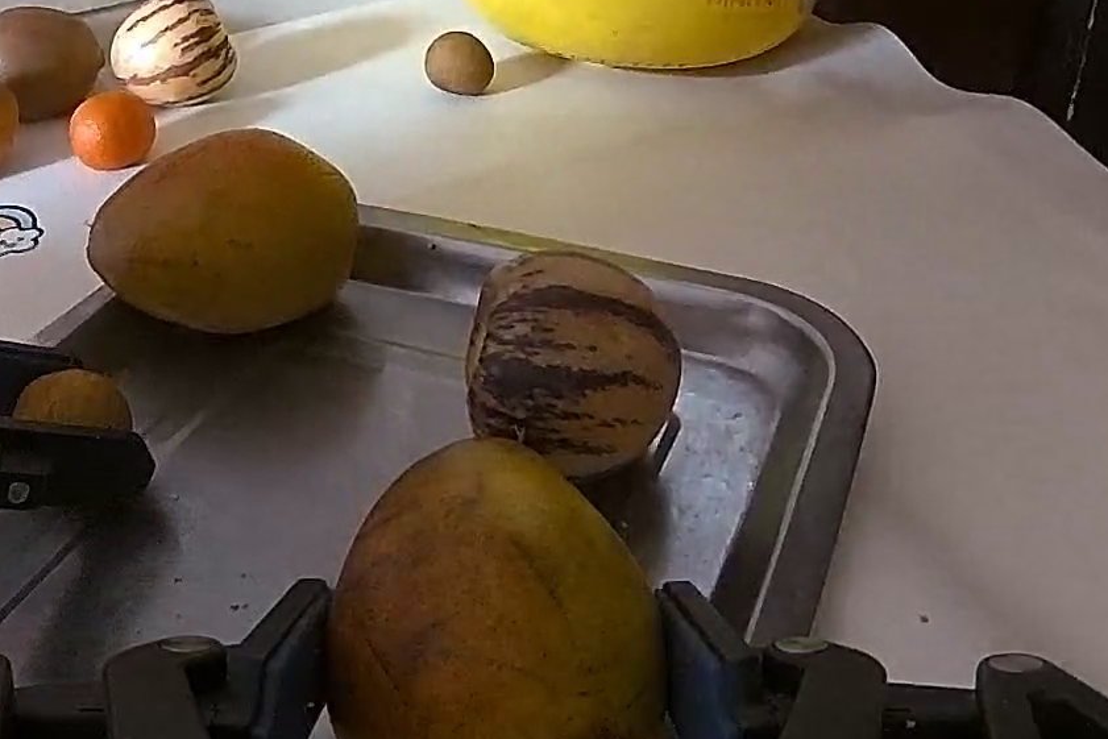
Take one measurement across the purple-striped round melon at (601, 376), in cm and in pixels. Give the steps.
True span ~ 4.5 cm
Endpoints: (474, 314), (672, 412)
Span in pixels = sqrt((672 - 474)**2 + (412 - 314)**2) = 221 px
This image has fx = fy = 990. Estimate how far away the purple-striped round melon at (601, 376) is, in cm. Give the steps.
Distance = focal length * true span / span in pixels = 990 * 4.5 / 221 = 20.2 cm
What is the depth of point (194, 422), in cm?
23.7
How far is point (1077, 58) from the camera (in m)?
0.571
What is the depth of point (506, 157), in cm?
35.1
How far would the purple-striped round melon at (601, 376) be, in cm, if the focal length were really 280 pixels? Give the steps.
Distance = focal length * true span / span in pixels = 280 * 4.5 / 221 = 5.7 cm
